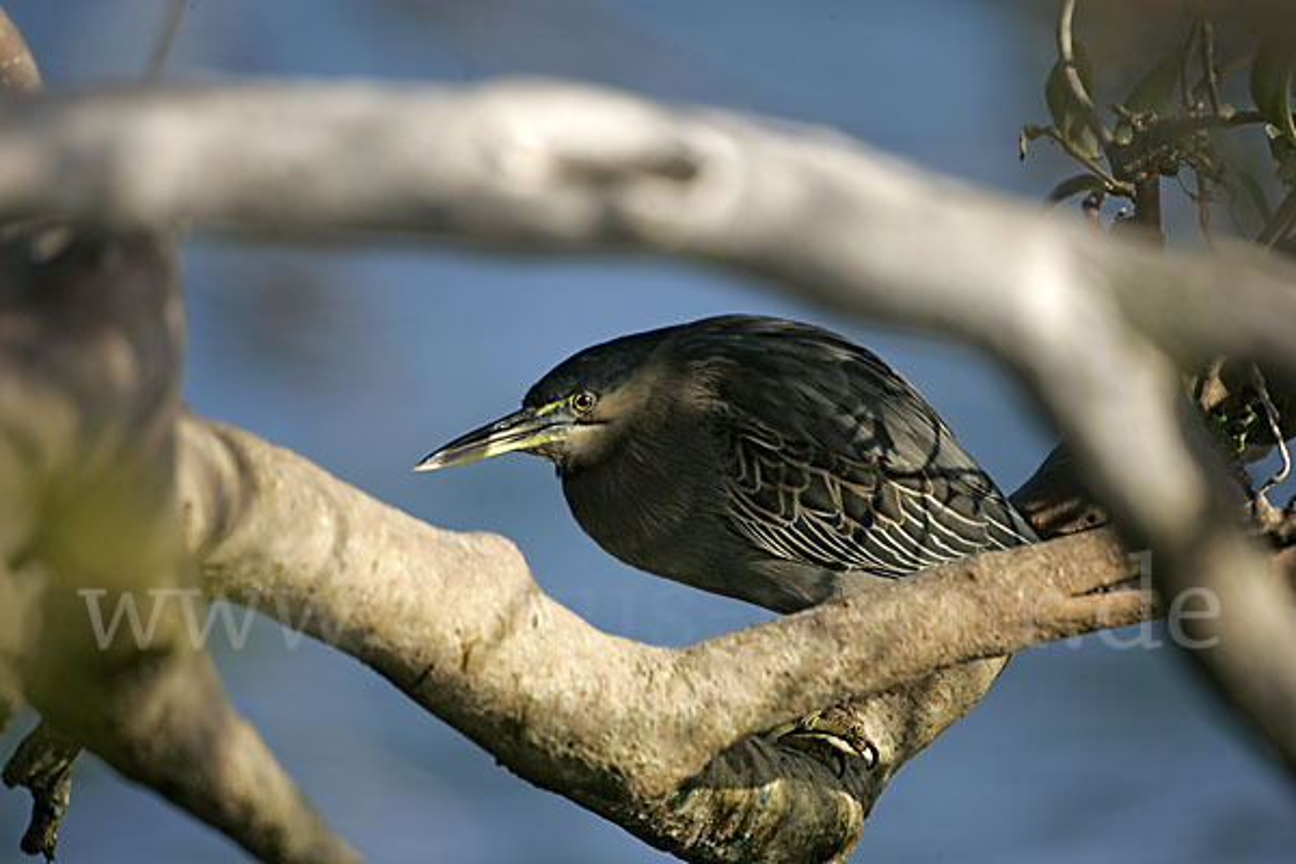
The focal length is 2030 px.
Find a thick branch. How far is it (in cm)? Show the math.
Location: (601, 677)
Edges: (206, 573), (1139, 618)
Span in pixels = sqrt((1139 - 206)^2 + (618 - 573)^2) = 934 px
Physical span ≈ 38.0 cm
Depth = focal length * physical span / span in pixels = 2030 * 38.0 / 934 = 82.6 cm
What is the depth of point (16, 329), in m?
0.69
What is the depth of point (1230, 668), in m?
0.67
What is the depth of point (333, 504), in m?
0.77
